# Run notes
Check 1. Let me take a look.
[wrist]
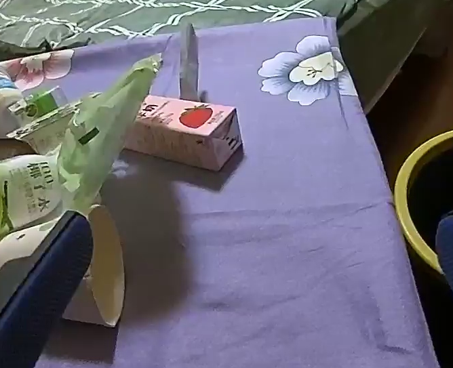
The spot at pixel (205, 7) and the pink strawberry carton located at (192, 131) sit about 105.4 centimeters from each other.
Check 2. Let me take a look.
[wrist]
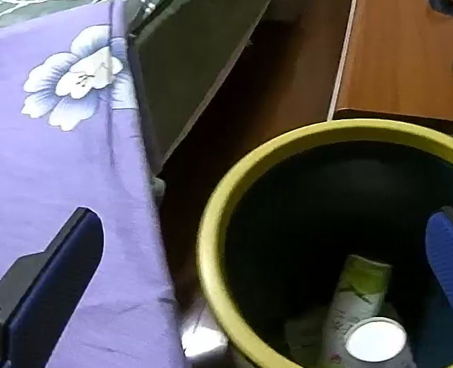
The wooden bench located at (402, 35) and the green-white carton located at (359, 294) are 51.0 centimeters apart.
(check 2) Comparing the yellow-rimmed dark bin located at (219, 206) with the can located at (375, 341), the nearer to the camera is the yellow-rimmed dark bin.
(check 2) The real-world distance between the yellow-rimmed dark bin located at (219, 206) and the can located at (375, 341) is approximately 19.2 centimeters.
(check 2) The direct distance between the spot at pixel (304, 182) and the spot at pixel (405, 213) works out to 10.1 centimeters.
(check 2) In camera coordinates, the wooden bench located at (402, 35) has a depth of 67.6 centimeters.
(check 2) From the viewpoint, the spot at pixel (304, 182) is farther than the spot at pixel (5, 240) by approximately 12.8 centimeters.
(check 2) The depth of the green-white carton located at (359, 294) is 39.3 centimeters.
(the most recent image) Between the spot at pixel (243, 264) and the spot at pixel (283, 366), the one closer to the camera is the spot at pixel (283, 366).
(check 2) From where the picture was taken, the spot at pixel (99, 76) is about 33.0 centimeters away.
